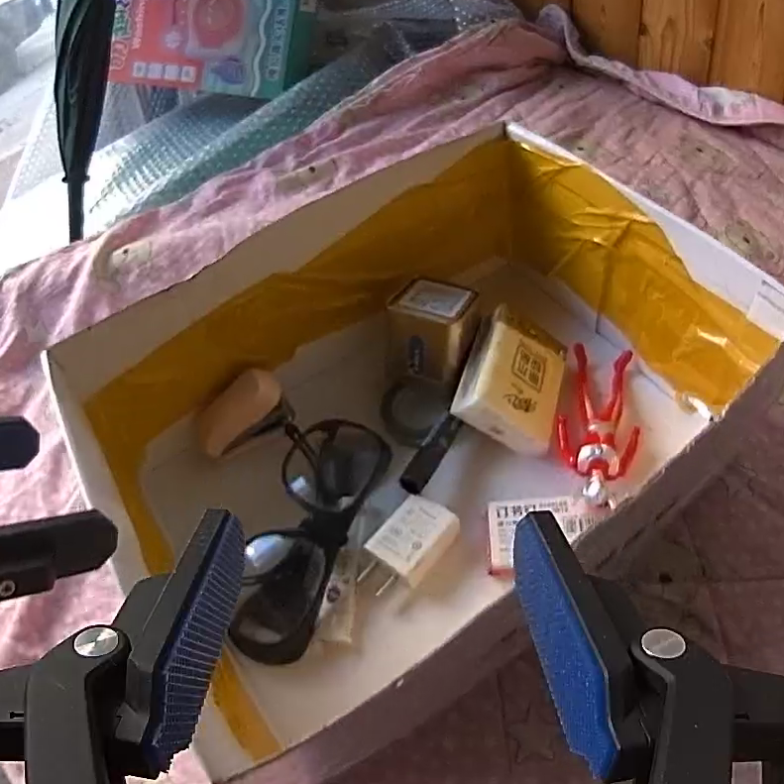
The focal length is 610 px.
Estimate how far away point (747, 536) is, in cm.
28.7
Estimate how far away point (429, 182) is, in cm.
35.8
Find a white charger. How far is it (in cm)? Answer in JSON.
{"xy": [411, 536], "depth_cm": 29.6}
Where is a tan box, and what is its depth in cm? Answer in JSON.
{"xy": [431, 323], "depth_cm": 34.2}
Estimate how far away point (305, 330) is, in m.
0.38
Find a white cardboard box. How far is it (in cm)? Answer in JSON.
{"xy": [144, 343], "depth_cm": 31.0}
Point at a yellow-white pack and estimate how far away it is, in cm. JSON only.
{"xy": [510, 392], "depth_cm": 32.7}
